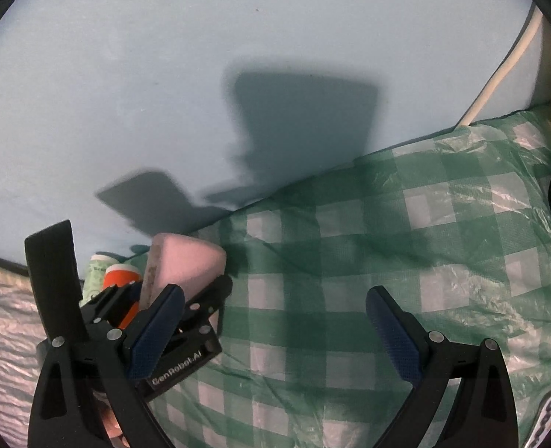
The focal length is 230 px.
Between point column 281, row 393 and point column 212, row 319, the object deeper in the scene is point column 212, row 319.
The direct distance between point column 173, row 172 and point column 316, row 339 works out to 17 centimeters.
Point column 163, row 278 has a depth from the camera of 16 centimeters.
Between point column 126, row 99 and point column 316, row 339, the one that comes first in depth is point column 126, row 99.
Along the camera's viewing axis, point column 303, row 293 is 17 centimeters out.
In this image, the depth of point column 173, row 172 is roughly 16 centimeters.
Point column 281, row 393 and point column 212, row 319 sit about 9 centimeters from each other.
